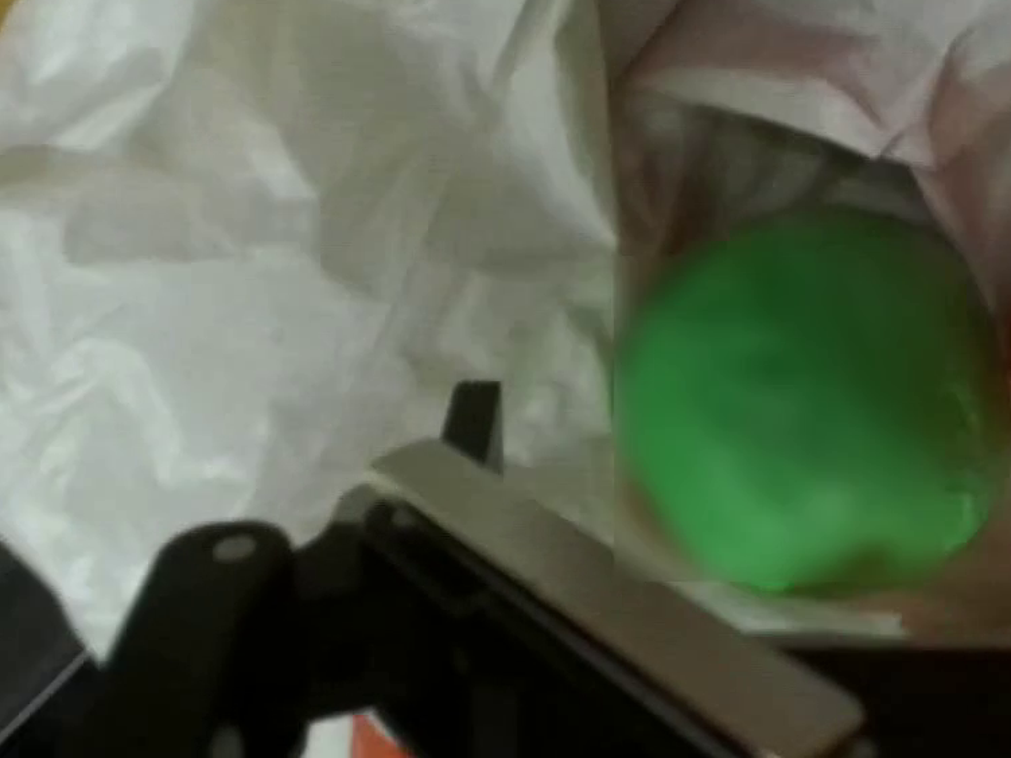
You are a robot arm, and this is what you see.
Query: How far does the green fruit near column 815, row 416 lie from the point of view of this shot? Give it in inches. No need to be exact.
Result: 6 in or so.
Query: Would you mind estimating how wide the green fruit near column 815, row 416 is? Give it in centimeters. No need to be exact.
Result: I'd estimate 7 cm.
